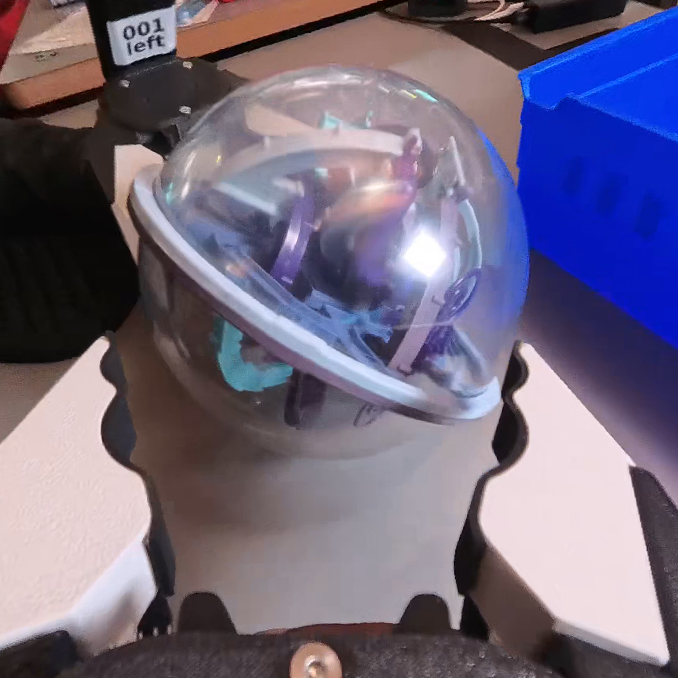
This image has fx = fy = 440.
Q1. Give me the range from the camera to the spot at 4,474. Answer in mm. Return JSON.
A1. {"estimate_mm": 75}

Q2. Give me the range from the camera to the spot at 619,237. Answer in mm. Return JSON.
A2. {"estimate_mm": 241}

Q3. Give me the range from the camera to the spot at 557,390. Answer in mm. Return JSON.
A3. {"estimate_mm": 104}

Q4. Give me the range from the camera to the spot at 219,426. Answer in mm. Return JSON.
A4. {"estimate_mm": 245}

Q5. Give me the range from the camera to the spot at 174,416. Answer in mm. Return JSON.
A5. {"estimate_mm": 252}

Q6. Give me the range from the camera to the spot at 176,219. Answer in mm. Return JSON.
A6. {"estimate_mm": 128}

